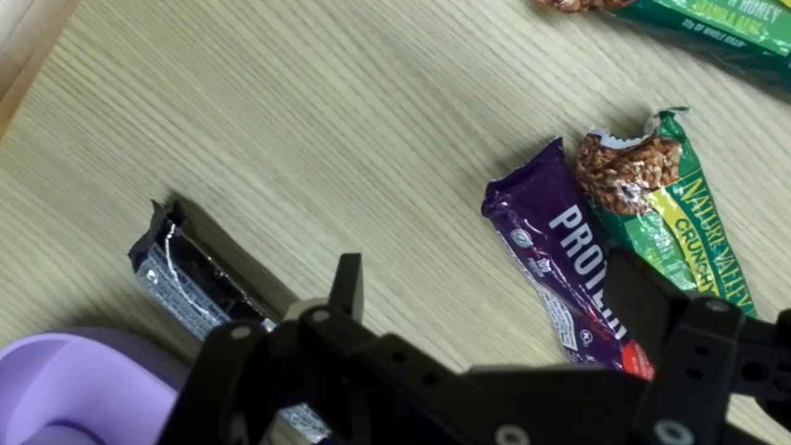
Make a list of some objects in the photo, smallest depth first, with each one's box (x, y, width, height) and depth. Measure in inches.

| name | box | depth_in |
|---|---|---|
| green granola bar | [575, 108, 182, 209] | 7.0 |
| purple protein bar | [481, 138, 172, 240] | 7.3 |
| black snack bar | [129, 200, 202, 244] | 8.7 |
| purple plastic bowl | [0, 328, 188, 117] | 10.5 |

